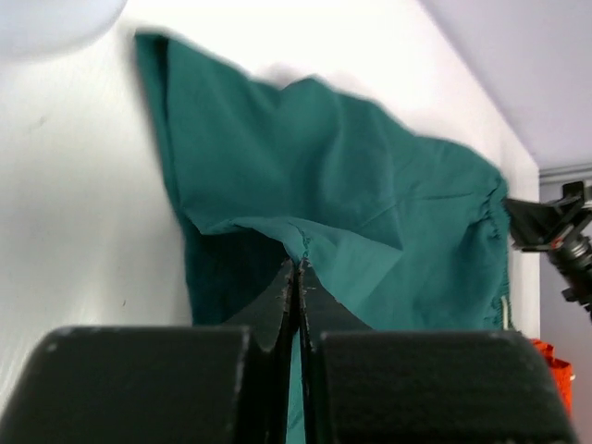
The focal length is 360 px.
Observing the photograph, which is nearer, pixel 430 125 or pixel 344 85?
pixel 344 85

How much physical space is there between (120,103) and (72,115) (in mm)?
25

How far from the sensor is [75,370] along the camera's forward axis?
3.1 centimetres

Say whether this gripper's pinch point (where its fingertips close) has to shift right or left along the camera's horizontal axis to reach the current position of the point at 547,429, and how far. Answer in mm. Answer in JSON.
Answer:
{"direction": "right", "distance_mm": 21}

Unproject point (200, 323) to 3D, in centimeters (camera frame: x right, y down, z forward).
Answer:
(-6.1, 6.4, 20.7)

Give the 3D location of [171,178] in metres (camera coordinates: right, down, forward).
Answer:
(-0.076, -0.020, 0.204)

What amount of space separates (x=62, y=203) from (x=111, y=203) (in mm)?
22

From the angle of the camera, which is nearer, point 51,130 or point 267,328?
point 267,328

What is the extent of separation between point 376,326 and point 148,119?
23.5cm

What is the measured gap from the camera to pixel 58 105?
0.171 metres

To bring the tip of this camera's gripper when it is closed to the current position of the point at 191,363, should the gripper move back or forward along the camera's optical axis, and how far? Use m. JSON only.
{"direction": "back", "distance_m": 0.118}

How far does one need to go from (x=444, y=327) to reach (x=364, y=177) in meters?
0.187

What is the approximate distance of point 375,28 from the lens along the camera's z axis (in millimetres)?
371

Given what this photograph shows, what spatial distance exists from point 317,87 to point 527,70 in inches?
18.45

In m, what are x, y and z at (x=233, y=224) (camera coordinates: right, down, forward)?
(-0.040, 0.006, 0.201)

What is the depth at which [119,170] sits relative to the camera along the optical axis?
187 mm

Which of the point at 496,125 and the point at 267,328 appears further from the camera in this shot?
the point at 496,125

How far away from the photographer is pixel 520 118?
0.682 metres

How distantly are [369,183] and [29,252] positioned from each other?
8.51 inches

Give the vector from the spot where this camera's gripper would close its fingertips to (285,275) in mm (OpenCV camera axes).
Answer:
(-5, 4, -26)

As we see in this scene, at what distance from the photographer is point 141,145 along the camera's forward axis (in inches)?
7.73

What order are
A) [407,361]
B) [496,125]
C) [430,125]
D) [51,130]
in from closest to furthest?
[407,361]
[51,130]
[430,125]
[496,125]

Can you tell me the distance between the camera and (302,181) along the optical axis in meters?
0.258

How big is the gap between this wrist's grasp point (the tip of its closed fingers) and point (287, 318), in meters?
0.063

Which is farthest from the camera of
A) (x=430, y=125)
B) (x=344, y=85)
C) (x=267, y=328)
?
(x=430, y=125)

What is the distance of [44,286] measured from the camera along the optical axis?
160mm

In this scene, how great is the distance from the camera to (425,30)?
1.480ft
